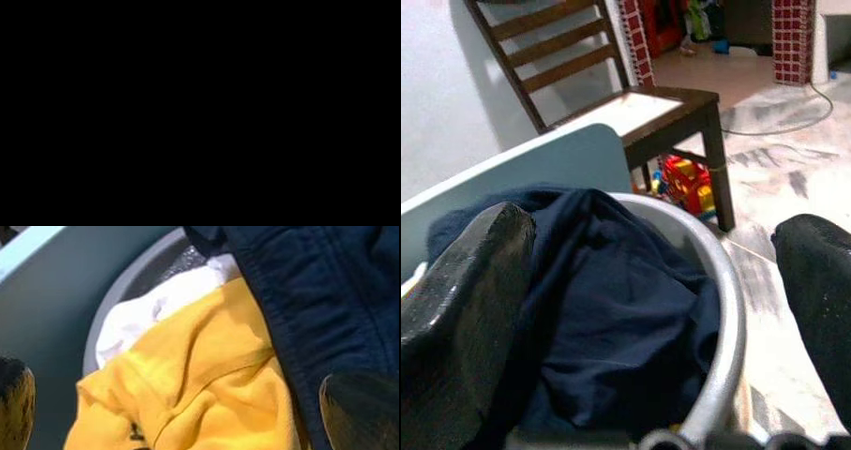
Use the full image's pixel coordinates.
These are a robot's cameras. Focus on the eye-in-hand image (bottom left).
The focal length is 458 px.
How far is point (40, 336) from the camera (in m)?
0.324
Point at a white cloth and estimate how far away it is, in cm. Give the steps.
Pixel: (151, 309)
Edge pixels: (96, 344), (224, 257)
Size in pixels = √((224 − 96)² + (344 − 257)²) = 155 px
Actual size ≈ 10.0 cm
Distance = focal length × actual size ÷ size in pixels = 458 × 10.0 ÷ 155 = 29.5 cm
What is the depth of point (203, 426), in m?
0.231
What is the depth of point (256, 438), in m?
0.218
